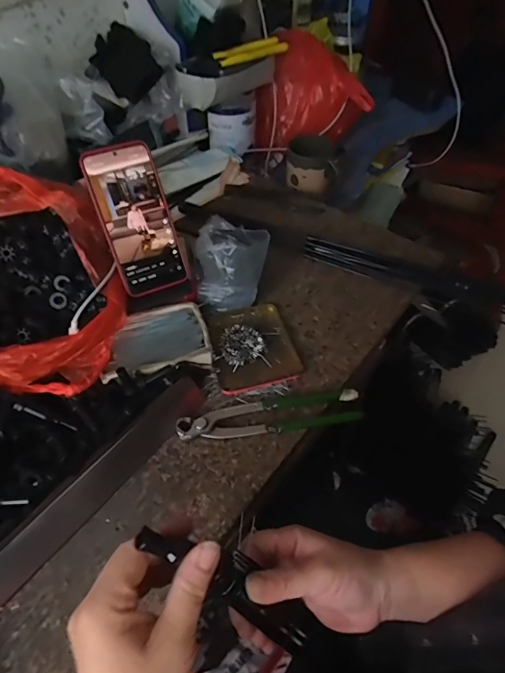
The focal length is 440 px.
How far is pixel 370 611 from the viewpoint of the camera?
0.306 metres

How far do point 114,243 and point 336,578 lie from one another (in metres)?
0.398

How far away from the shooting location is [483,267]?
1381 mm

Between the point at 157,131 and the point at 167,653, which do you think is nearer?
the point at 167,653

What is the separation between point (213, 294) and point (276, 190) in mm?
314

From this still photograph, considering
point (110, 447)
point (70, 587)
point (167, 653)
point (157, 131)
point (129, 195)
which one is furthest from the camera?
point (157, 131)

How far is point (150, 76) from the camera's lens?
0.699 meters

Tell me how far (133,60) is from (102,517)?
68.3 cm

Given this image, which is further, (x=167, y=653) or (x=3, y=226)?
(x=3, y=226)

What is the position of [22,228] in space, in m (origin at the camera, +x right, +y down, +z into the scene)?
(-0.279, -0.131, 0.532)

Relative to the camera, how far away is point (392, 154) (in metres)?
1.132

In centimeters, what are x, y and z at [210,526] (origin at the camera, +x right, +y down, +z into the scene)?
(-4.0, 17.9, 41.3)

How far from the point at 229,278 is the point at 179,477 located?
23.6 cm

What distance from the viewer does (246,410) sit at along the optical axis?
1.579 ft

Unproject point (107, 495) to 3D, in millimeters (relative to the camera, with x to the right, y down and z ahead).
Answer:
(-143, 156, 430)

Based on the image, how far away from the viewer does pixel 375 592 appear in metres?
0.306

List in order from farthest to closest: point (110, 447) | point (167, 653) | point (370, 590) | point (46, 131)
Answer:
point (46, 131) > point (110, 447) > point (370, 590) > point (167, 653)

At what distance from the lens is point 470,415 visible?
129.1cm

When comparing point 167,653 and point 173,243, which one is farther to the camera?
point 173,243

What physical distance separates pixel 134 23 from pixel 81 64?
0.392 ft

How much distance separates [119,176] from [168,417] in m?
0.271

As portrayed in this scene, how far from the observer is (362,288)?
2.030 feet

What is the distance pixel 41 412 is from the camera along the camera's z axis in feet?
1.494
